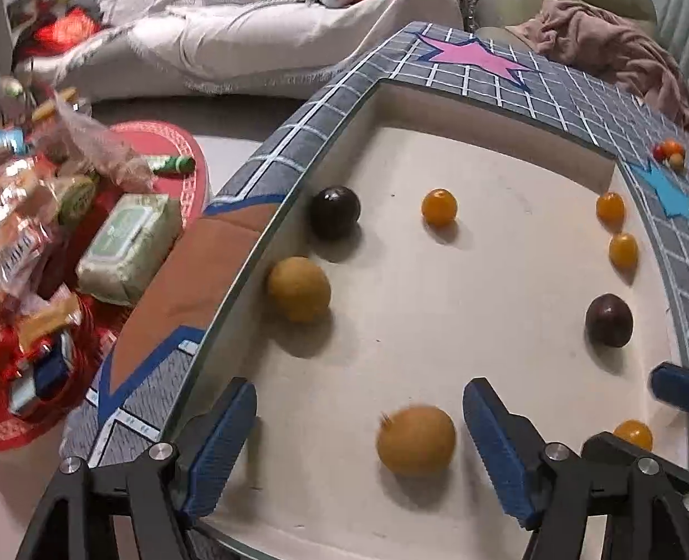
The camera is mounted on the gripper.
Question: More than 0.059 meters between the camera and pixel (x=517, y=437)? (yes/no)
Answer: yes

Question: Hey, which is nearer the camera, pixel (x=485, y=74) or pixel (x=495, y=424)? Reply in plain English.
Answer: Weighing pixel (x=485, y=74) against pixel (x=495, y=424) for camera distance, the nearer is pixel (x=495, y=424).

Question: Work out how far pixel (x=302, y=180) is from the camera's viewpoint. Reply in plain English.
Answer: From where the picture was taken, pixel (x=302, y=180) is about 0.153 meters away.

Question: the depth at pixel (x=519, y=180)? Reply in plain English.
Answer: In this image, the depth of pixel (x=519, y=180) is roughly 0.214 meters.

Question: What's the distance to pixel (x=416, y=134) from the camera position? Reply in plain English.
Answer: The photo places pixel (x=416, y=134) at a depth of 0.240 meters.

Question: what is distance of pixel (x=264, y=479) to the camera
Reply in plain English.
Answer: The distance from the camera to pixel (x=264, y=479) is 0.108 meters.

